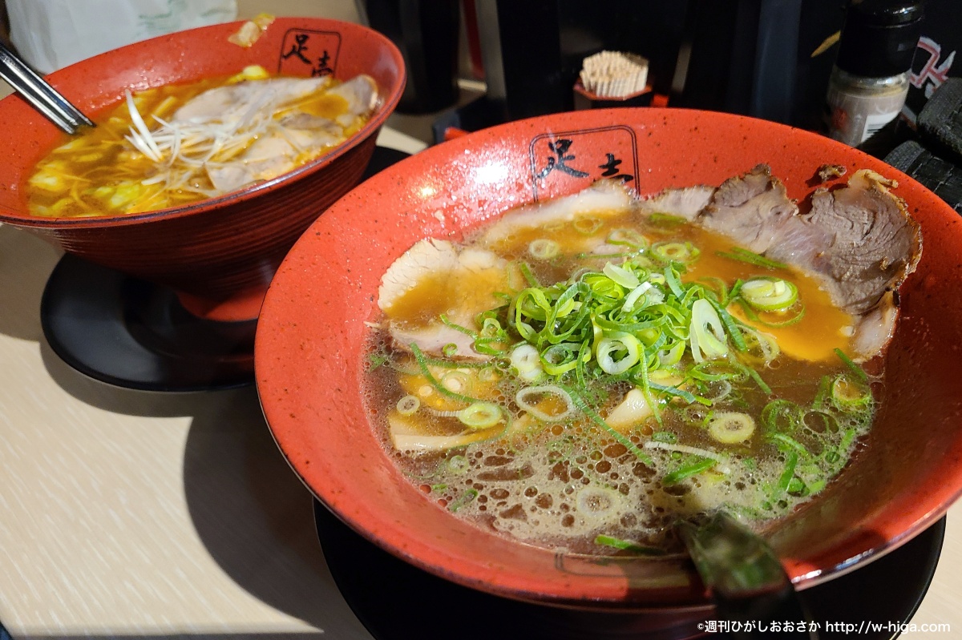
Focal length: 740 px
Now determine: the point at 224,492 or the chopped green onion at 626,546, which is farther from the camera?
the point at 224,492

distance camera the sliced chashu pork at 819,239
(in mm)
about 281mm

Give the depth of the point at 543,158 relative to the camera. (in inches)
about 12.7in

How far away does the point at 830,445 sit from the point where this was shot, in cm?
about 22.4cm

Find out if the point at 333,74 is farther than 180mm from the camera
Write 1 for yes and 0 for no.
1

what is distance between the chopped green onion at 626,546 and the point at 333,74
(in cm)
about 30.9cm

